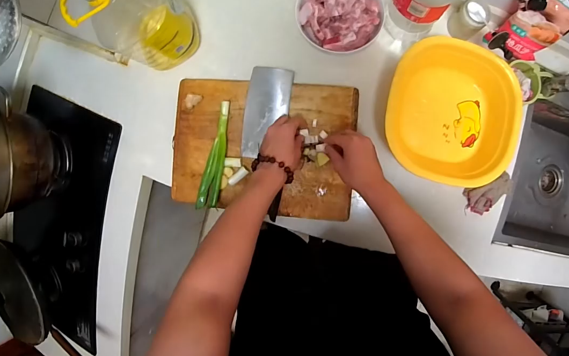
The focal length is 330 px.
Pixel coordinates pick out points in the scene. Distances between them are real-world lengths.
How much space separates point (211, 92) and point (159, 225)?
49.9cm

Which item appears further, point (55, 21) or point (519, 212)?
point (519, 212)

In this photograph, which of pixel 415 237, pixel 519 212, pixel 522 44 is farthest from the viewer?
pixel 519 212

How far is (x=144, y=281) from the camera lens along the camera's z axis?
96.6cm

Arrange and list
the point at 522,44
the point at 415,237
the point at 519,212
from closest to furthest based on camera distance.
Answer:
1. the point at 415,237
2. the point at 522,44
3. the point at 519,212

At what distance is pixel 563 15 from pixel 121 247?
46.27 inches

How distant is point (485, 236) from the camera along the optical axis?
64.9 centimetres

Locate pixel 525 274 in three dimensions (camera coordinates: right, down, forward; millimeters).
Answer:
(594, 272, 651)

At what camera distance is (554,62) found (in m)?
0.581

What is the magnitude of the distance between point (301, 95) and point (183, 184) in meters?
0.326

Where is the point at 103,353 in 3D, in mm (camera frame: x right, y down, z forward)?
(-605, 587, 851)

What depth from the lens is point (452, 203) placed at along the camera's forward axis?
65.9 centimetres

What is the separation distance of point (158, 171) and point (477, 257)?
30.82 inches

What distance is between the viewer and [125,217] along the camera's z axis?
79.2 centimetres

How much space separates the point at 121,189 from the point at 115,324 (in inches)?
16.49

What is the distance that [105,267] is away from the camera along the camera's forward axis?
823 millimetres

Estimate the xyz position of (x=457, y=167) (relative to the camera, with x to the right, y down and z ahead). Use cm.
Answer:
(36.8, -1.5, 63.9)

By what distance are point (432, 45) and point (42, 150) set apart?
3.019 feet

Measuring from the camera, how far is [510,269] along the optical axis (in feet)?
2.132

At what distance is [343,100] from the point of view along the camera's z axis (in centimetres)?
65.0

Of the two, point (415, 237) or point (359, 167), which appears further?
point (359, 167)

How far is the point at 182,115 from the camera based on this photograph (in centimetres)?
70.4

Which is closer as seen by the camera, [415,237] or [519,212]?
[415,237]
